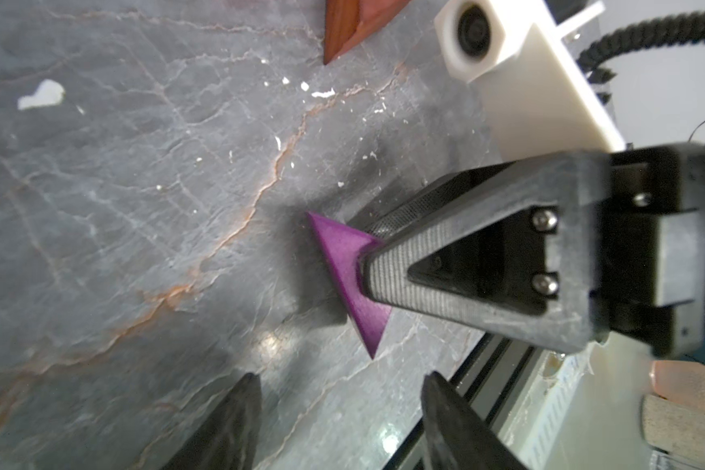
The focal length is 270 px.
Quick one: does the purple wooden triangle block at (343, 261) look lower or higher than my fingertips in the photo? higher
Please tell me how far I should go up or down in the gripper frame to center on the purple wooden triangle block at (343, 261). up: 3.6 centimeters
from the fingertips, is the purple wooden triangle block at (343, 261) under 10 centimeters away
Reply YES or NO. YES
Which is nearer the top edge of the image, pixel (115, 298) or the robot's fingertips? pixel (115, 298)
